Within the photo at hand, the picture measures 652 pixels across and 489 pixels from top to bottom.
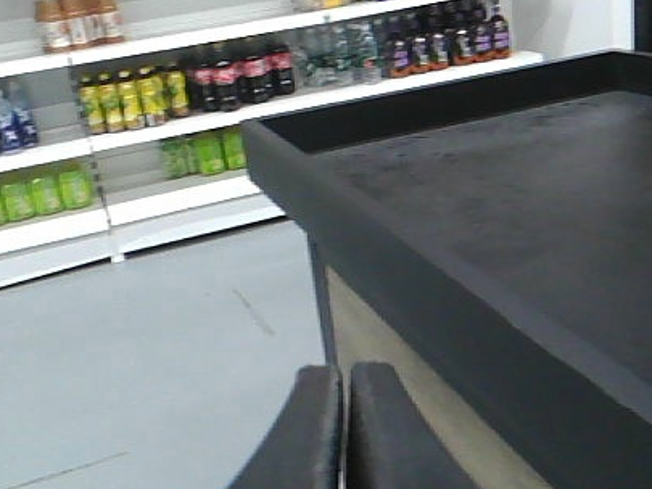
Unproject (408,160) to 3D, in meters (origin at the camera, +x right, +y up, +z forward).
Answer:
(0.124, 0.129, 1.205)

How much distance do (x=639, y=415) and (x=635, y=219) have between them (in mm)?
488

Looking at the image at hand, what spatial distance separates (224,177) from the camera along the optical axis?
3099mm

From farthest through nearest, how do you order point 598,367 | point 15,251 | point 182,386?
point 15,251, point 182,386, point 598,367

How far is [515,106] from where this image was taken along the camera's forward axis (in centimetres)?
141.4

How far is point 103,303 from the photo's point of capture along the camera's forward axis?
256.1 cm

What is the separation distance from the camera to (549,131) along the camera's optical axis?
1.26 meters

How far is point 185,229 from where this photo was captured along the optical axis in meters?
2.92

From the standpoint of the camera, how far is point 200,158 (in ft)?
10.16

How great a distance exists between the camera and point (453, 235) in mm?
918

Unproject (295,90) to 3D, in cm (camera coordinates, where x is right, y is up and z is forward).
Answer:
(-12.5, 61.5, 316.9)

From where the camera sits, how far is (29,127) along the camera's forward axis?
281.0 centimetres

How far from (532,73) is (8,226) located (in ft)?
7.03

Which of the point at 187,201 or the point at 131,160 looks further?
the point at 131,160

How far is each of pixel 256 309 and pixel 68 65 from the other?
1098mm

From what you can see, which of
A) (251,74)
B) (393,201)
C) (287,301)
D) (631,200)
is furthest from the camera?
(251,74)

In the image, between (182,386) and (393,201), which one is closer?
(393,201)

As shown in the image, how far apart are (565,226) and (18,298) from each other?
2204 mm

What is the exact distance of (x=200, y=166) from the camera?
3.11 metres

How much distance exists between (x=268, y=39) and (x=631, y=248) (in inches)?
98.43

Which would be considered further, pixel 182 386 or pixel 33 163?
pixel 33 163

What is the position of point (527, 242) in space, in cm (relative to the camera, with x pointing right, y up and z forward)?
(22.1, 0.3, 87.5)

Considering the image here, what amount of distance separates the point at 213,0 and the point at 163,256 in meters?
1.02
